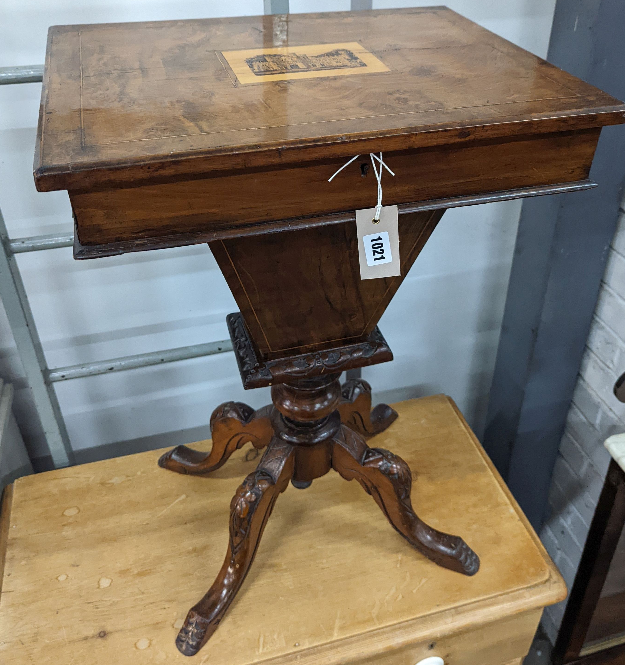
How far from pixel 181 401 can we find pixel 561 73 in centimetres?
110

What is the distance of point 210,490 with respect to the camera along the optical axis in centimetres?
124

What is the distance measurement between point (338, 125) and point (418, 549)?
0.76 m

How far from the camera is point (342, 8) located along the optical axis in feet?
3.85

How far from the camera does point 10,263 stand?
43.3 inches

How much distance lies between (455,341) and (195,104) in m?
1.11

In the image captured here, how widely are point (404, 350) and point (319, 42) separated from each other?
35.4 inches

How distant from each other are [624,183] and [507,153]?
59 centimetres

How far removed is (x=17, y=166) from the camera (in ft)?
3.70

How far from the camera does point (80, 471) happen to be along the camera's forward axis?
128 centimetres

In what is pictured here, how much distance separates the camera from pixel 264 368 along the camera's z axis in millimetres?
894

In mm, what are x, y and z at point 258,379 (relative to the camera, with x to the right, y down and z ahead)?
(-75, 66, 884)

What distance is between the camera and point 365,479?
1.06m

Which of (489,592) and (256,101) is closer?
(256,101)

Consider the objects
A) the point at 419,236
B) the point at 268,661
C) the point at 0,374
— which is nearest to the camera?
the point at 419,236

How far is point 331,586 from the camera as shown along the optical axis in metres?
1.07

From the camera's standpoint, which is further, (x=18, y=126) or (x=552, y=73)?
(x=18, y=126)

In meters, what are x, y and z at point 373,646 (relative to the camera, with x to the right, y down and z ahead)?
(0.10, 0.49, 0.98)

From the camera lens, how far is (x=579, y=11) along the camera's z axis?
1051 mm

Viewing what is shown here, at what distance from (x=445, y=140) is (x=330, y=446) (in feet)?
1.88

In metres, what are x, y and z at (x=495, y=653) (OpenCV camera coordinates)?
(0.33, 0.57, 1.12)

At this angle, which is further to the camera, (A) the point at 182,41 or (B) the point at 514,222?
(B) the point at 514,222

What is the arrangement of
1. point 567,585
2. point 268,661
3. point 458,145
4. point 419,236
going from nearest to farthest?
point 458,145
point 419,236
point 268,661
point 567,585
